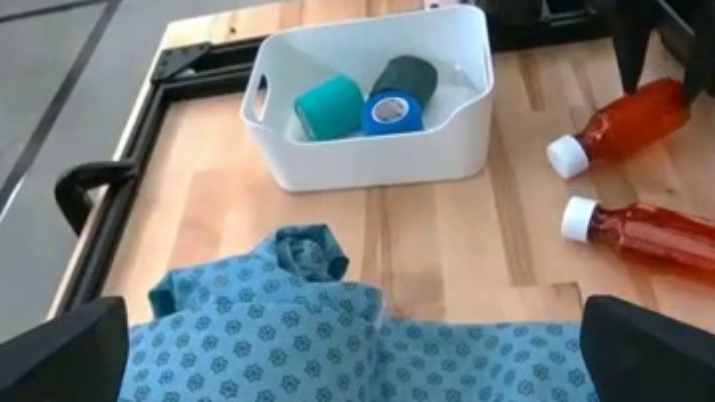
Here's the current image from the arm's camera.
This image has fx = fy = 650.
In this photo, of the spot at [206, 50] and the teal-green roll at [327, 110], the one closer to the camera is the teal-green roll at [327, 110].
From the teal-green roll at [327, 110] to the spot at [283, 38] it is ninety millimetres.
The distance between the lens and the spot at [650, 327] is ninety-four millimetres.
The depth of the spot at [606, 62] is five hundred ninety-nine millimetres.
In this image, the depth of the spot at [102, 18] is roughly two thousand seven hundred ninety-five millimetres.
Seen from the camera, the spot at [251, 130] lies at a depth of five hundred two millimetres.
